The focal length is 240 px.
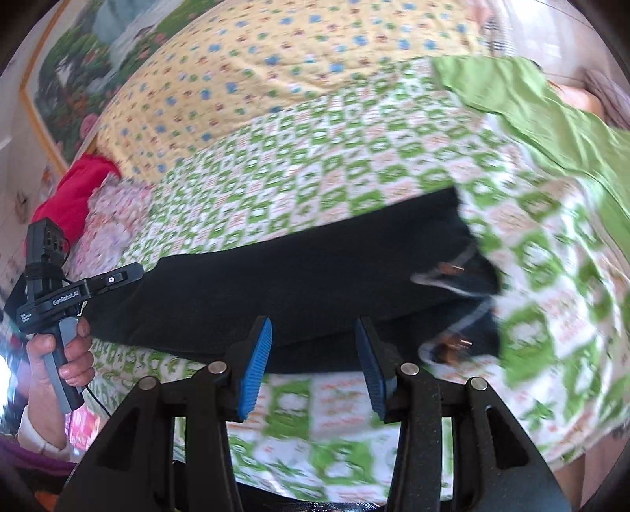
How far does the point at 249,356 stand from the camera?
8.3 centimetres

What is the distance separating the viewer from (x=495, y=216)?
0.160 meters

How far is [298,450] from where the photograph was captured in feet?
0.392

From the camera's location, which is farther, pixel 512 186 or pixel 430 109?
pixel 430 109

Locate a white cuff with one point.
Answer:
(34, 436)

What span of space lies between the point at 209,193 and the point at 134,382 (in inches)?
16.43

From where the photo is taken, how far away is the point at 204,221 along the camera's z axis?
430 millimetres

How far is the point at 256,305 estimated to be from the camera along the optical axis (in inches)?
8.45

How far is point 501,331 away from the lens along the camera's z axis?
0.108 metres

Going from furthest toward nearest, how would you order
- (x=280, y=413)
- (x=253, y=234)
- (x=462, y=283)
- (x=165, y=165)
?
(x=165, y=165) > (x=253, y=234) > (x=280, y=413) > (x=462, y=283)

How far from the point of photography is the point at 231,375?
0.073 meters

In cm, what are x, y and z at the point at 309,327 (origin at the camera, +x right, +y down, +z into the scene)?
(-0.2, 5.1, 17.4)

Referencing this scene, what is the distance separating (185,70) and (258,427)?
0.767m

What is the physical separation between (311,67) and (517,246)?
595 millimetres

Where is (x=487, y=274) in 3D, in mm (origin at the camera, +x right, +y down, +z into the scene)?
(102, 9, 115)

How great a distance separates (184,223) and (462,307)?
1.707 feet

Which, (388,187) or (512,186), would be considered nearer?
(512,186)

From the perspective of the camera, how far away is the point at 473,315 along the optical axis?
11.7cm
